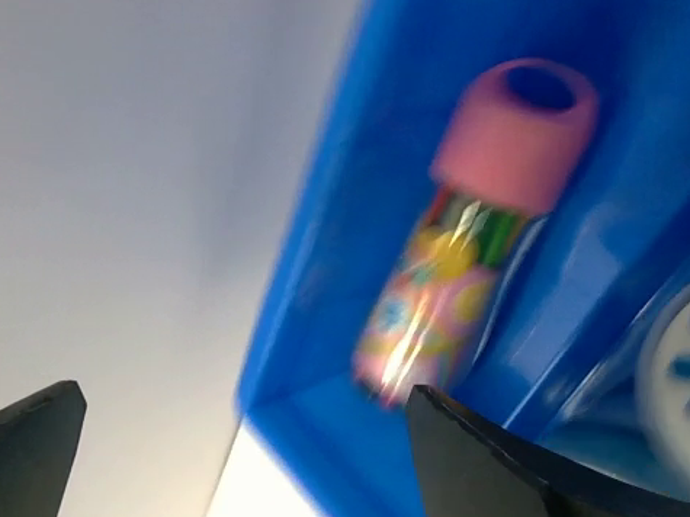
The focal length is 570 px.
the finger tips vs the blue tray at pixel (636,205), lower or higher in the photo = Lower
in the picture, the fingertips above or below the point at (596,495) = Above
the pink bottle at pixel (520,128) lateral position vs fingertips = Right 83 millimeters
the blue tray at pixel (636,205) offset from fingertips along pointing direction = 68 millimeters
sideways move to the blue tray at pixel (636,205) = Right 127 millimeters
